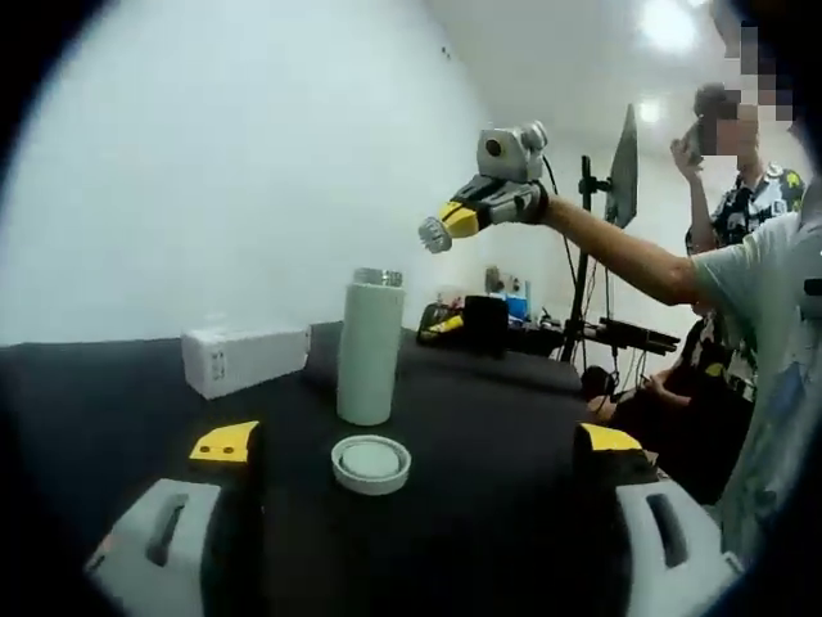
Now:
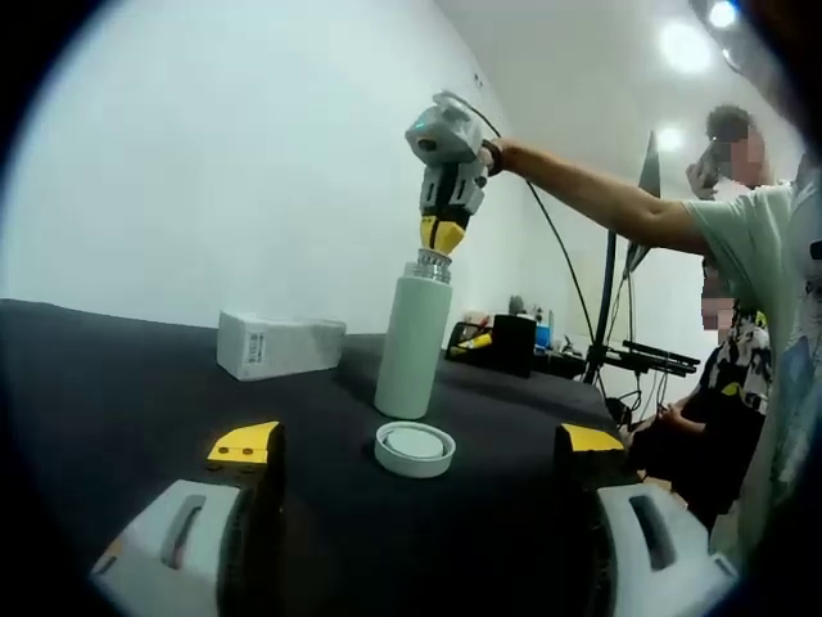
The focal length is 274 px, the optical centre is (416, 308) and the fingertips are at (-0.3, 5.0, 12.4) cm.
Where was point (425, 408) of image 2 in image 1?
[387, 413]
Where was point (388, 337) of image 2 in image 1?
[342, 345]
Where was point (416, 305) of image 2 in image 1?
[367, 313]
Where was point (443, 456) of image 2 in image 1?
[399, 473]
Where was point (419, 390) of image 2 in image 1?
[377, 398]
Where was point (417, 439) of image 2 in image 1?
[373, 455]
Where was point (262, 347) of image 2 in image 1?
[224, 364]
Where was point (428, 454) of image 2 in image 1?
[383, 472]
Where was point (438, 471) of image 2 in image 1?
[395, 487]
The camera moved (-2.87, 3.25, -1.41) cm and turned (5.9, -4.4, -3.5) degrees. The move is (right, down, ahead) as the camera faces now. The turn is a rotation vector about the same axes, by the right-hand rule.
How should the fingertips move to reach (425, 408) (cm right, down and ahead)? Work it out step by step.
Same point in image 1: (387, 413)
Lens distortion: small
With the camera's turn undone = (387, 413) rotated by (-5.9, 4.4, 3.5) degrees = (400, 445)
Disparity in y = 445 − 408 = 37 px
Pixels from centre = 445 − 308 = 137 px
Depth = (focal length × move down − pixels from centre × move ahead) / disparity = (274 × 3.25 − 137 × (-1.41)) / 37 = (890.5 − (-193.17)) / 37 = 1083.67 / 37 = 29.3 cm
Right of the camera ≈ 1.0 cm
Down from the camera ≈ 11.2 cm
Offset = (right, down, depth) − fingertips = (1.0, 11.2, 29.3) − (-0.3, 5.0, 12.4) = (1.3, 6.2, 16.9) cm
Between the fingers? no
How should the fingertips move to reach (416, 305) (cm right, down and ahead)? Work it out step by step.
Same point in image 1: (367, 313)
Lens distortion: small
With the camera's turn undone = (367, 313) rotated by (-5.9, 4.4, 3.5) degrees = (387, 339)
Disparity in y = 339 − 305 = 34 px
Pixels from centre = 339 − 308 = 31 px
Depth = (focal length × move down − pixels from centre × move ahead) / disparity = (274 × 3.25 − 31 × (-1.41)) / 34 = (890.5 − (-43.71)) / 34 = 934.21 / 34 = 27.5 cm
Right of the camera = (x − centre x) × depth / focal length = (416 − 416) × 27.5 / 274 = 0.0 cm
Down from the camera = (y − centre y) × depth / focal length = (305 − 308) × 27.5 / 274 = -0.3 cm
Offset = (right, down, depth) − fingertips = (0.0, -0.3, 27.5) − (-0.3, 5.0, 12.4) = (0.3, -5.3, 15.1) cm
Between the fingers? no
